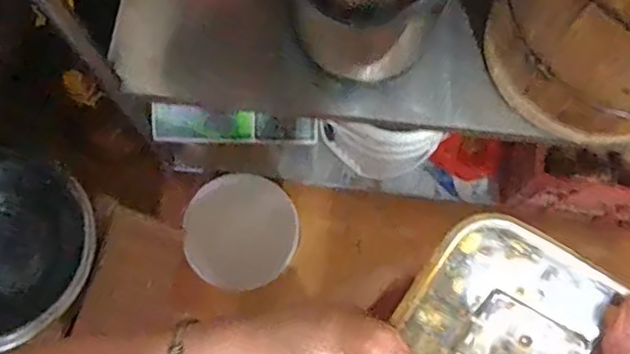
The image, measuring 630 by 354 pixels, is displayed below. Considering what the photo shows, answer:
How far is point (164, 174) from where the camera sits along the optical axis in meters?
1.357

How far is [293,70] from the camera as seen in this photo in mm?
1027

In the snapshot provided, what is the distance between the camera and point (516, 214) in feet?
3.884

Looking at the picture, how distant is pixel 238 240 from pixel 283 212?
0.383ft

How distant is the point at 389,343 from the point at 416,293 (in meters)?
0.028

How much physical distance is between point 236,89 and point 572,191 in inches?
27.29

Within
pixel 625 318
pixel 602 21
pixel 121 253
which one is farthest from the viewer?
pixel 121 253

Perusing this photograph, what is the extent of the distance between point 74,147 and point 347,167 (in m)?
0.599

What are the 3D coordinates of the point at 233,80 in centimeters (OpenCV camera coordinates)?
(-15.8, -18.7, 110.0)

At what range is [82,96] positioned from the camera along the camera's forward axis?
3.845 ft

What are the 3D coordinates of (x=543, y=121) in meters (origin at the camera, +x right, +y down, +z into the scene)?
(0.357, -0.087, 0.887)

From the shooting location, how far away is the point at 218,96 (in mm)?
1123

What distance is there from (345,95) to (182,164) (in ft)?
1.615

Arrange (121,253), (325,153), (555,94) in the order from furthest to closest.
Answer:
1. (325,153)
2. (121,253)
3. (555,94)

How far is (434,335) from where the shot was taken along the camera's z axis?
282mm

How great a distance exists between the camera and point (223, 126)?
3.737ft

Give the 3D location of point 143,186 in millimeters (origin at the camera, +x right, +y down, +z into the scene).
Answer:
(-407, 24, 1346)

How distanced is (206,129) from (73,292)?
0.393 metres

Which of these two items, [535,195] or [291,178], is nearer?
[535,195]

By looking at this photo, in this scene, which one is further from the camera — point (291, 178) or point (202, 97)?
point (291, 178)

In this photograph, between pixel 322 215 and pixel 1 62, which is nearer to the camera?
pixel 1 62

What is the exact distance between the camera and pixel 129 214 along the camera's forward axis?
1070 mm

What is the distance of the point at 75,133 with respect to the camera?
3.963 feet
